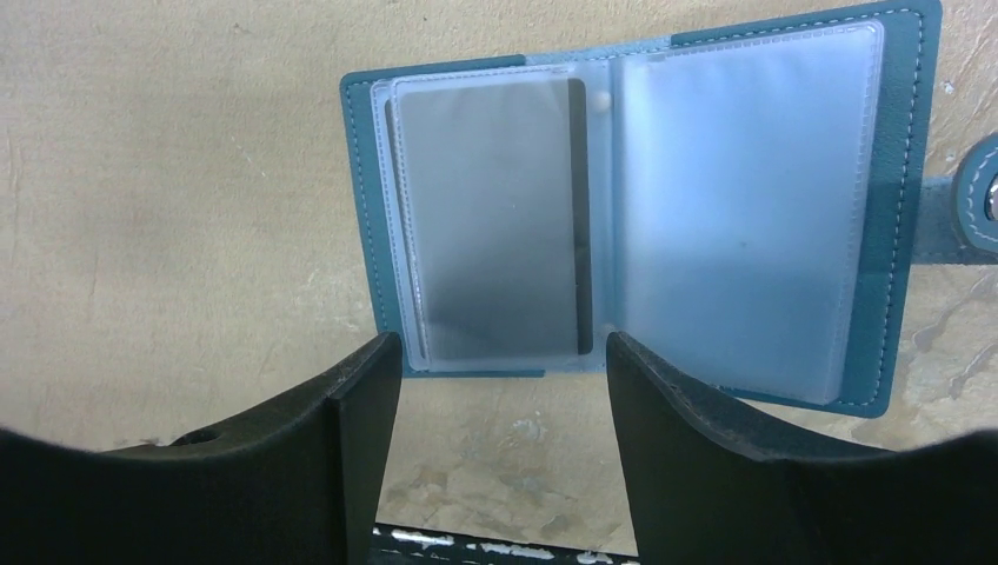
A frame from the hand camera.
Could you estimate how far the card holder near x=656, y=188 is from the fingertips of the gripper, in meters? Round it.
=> Around 0.06 meters to the card holder near x=656, y=188.
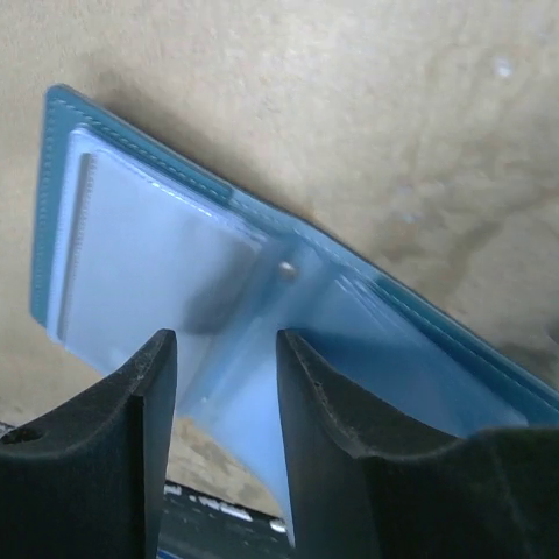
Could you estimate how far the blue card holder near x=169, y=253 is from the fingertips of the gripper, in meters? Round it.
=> Around 0.03 meters to the blue card holder near x=169, y=253.
